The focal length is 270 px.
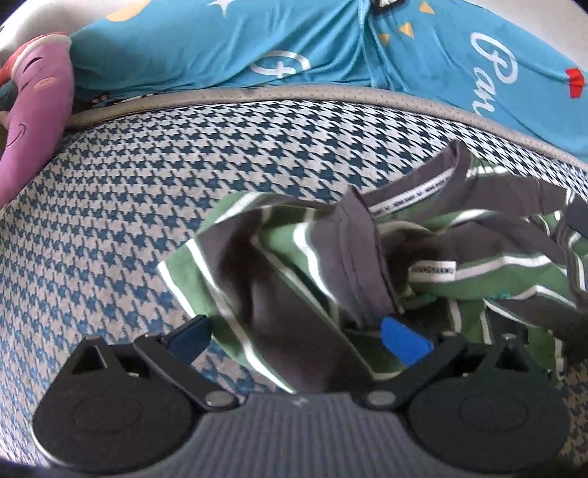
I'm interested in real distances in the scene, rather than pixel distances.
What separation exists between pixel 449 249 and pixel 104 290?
0.847 feet

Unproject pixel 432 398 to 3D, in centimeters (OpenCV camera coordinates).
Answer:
(3.2, 3.4, 5.3)

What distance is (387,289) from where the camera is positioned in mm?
131

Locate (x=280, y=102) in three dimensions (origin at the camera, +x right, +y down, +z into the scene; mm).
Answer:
(-24, -185, 298)

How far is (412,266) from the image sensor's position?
0.15 m

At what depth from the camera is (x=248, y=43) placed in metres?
0.27

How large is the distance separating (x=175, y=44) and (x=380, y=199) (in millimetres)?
349

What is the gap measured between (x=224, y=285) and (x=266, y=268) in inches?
0.99

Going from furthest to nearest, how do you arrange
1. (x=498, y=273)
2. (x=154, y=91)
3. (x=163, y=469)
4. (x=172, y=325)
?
(x=154, y=91), (x=172, y=325), (x=498, y=273), (x=163, y=469)

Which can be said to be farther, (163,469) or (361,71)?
(361,71)

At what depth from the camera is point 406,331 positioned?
0.359 ft

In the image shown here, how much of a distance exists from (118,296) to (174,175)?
0.13m

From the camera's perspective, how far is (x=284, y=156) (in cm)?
24.2

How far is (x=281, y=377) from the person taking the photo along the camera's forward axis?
0.451ft

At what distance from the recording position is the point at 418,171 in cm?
20.7

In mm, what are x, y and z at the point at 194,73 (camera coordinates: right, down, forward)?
(-148, -252, 301)

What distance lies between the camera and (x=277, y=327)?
14.2 centimetres

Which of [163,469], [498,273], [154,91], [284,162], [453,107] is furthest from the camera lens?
[154,91]

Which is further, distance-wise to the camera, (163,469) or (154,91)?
(154,91)

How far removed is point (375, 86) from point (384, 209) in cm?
19.4

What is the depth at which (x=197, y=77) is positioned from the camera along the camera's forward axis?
0.997 feet

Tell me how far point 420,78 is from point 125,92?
437 millimetres
